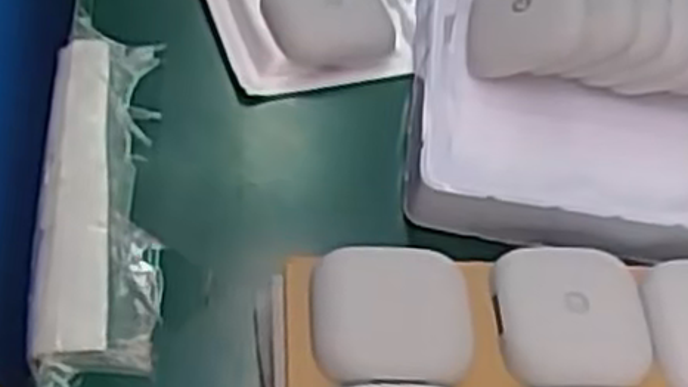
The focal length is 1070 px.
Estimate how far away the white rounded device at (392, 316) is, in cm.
43.9
